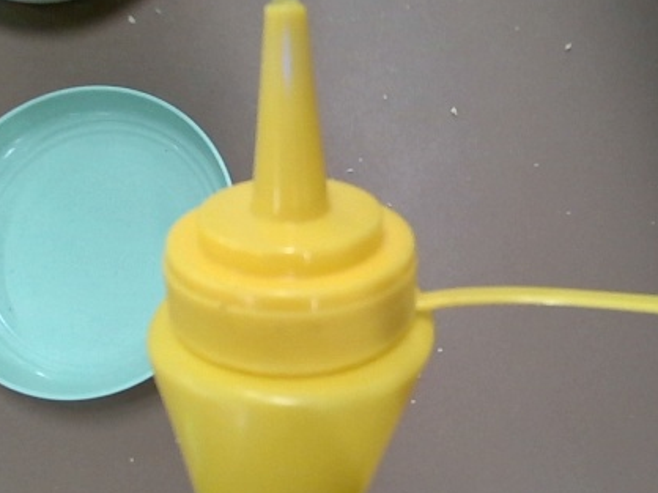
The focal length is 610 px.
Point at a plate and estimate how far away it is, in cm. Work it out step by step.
Location: (55, 210)
Edges: (3, 385), (124, 89)
Size in the image = sqrt((124 - 3)**2 + (385 - 89)**2) = 320 px
Physical size ~ 19.7 cm
Distance from the camera = focal length * physical size / size in the image = 610 * 19.7 / 320 = 37.6 cm
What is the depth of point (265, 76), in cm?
7.6
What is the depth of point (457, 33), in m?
0.407
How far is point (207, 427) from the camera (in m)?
0.080
